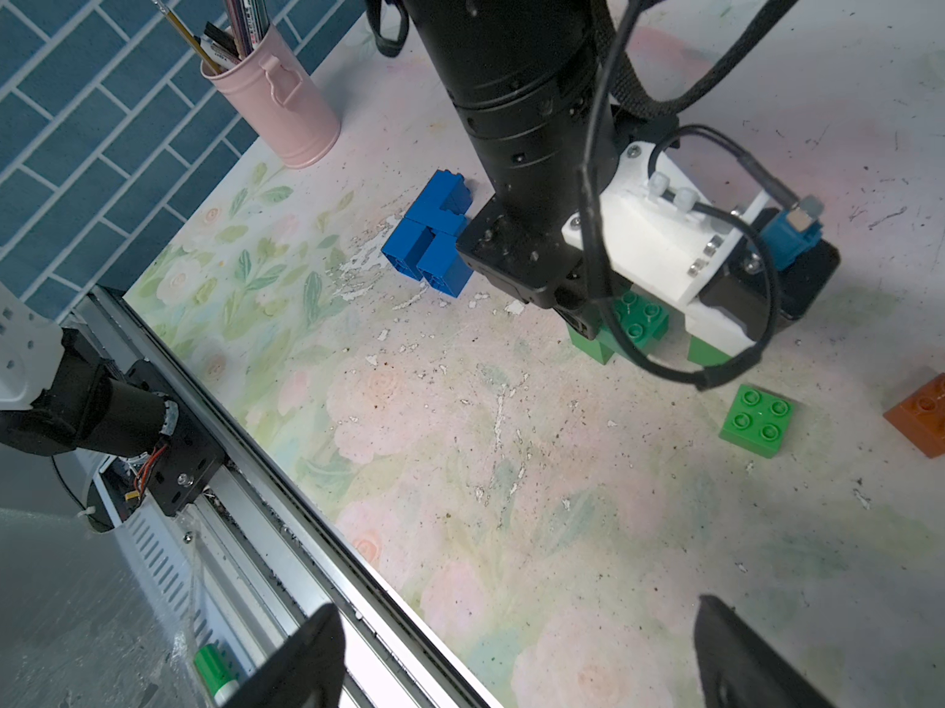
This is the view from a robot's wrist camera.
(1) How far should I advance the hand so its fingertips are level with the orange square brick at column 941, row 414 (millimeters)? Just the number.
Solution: 135
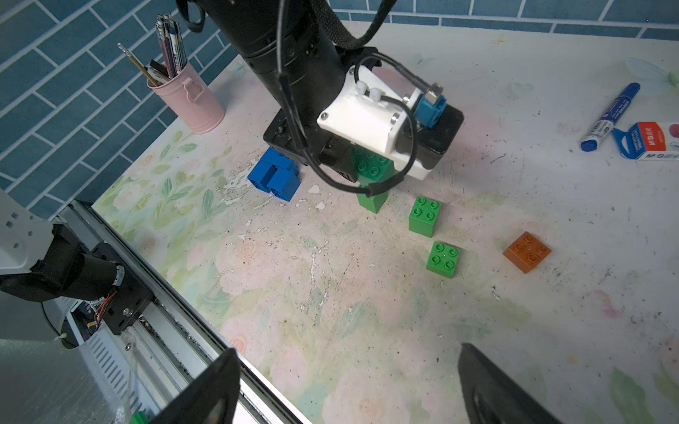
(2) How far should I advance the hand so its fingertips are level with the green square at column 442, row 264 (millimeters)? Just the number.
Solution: 174
